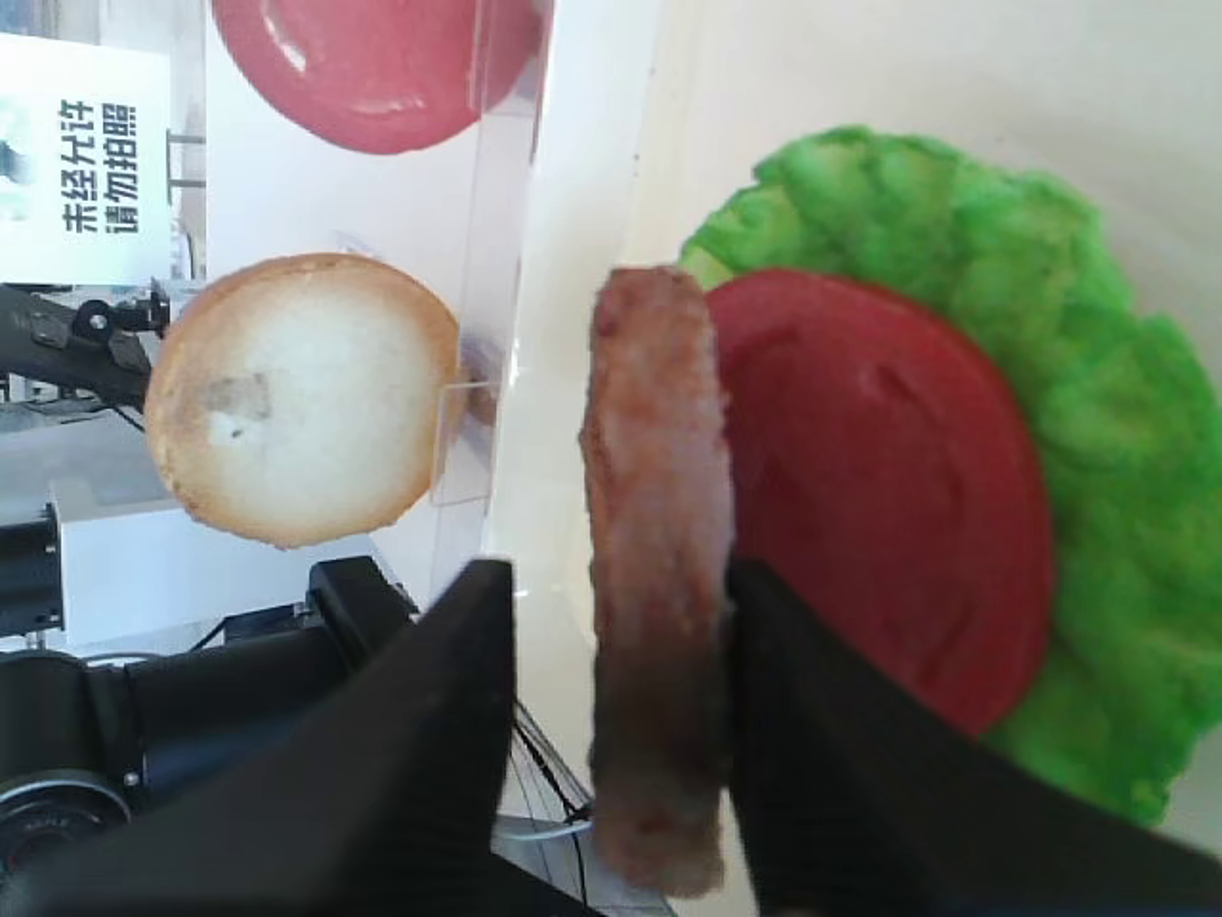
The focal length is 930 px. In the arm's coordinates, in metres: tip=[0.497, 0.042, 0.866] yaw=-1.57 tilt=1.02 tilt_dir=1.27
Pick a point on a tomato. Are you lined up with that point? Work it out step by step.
Tomato: at (879, 518)
Where the gripper would land if lowered straight down: (853, 569)
Error right in the image ~ 0.005 m
Error up in the image ~ 0.009 m
Image right, in the arm's axes = (cos(yaw), sin(yaw)) = (cos(-1.57), sin(-1.57)) = (0.001, -1.000)
Image up, in the arm's axes = (-sin(yaw), cos(yaw)) = (1.000, 0.001)
Move = error right * image right + error up * image up = 0.005 * (0.001, -1.000) + 0.009 * (1.000, 0.001) = (0.009, -0.005) m
New position = tip + move = (0.497, 0.042) + (0.009, -0.005) = (0.506, 0.037) m
Distance to move = sqrt(0.009**2 + (-0.005)**2) = 0.010 m
Lined up (within 0.02 m)? 0.010 < 0.02, so yes
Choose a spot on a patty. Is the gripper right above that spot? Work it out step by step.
Patty: at (659, 575)
Where the gripper would land if lowered straight down: (853, 569)
Error right in the image ~ 0.010 m, ignoring height (the point only appears left of the landing spot because of the viewpoint)
Error up in the image ~ 0.008 m
Image right, in the arm's axes = (cos(yaw), sin(yaw)) = (cos(-1.57), sin(-1.57)) = (0.001, -1.000)
Image up, in the arm's axes = (-sin(yaw), cos(yaw)) = (1.000, 0.001)
Move = error right * image right + error up * image up = 0.010 * (0.001, -1.000) + 0.008 * (1.000, 0.001) = (0.008, -0.010) m
New position = tip + move = (0.497, 0.042) + (0.008, -0.010) = (0.505, 0.032) m
Distance to move = sqrt(0.008**2 + (-0.010)**2) = 0.013 m
Lined up (within 0.02 m)? 0.013 < 0.02, so yes
